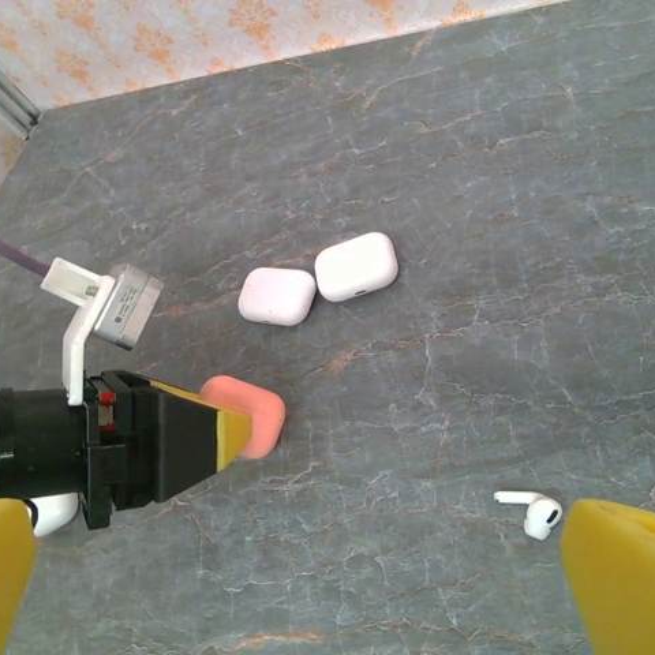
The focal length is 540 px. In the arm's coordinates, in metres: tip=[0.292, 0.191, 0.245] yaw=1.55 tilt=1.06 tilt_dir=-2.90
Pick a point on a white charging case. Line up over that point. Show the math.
White charging case: at (358, 266)
Going straight down, the gripper lands at: (484, 603)
Error right in the picture ≈ -0.046 m
Error up in the picture ≈ 0.213 m
Picture right, in the arm's axes = (cos(yaw), sin(yaw)) = (cos(1.55), sin(1.55)) = (0.021, 1.000)
Picture up, in the arm's axes = (-sin(yaw), cos(yaw)) = (-1.000, 0.021)
Move = error right × picture right + error up × picture up = -0.046 × (0.021, 1.000) + 0.213 × (-1.000, 0.021) = (-0.214, -0.042) m
Goal = tip + move = (0.292, 0.191) + (-0.214, -0.042) = (0.078, 0.149) m
Distance to move = √((-0.214)² + (-0.042)²) = 0.218 m
Already lined up (within 0.02 m)? 0.218 ≥ 0.02, so no
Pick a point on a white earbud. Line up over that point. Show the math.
White earbud: at (545, 512)
Going straight down, the gripper lands at: (484, 603)
Error right in the picture ≈ 0.038 m
Error up in the picture ≈ 0.040 m
Picture right, in the arm's axes = (cos(yaw), sin(yaw)) = (cos(1.55), sin(1.55)) = (0.021, 1.000)
Picture up, in the arm's axes = (-sin(yaw), cos(yaw)) = (-1.000, 0.021)
Move = error right × picture right + error up × picture up = 0.038 × (0.021, 1.000) + 0.040 × (-1.000, 0.021) = (-0.039, 0.039) m
Goal = tip + move = (0.292, 0.191) + (-0.039, 0.039) = (0.253, 0.230) m
Distance to move = √((-0.039)² + 0.039²) = 0.055 m
Already lined up (within 0.02 m)? 0.055 ≥ 0.02, so no
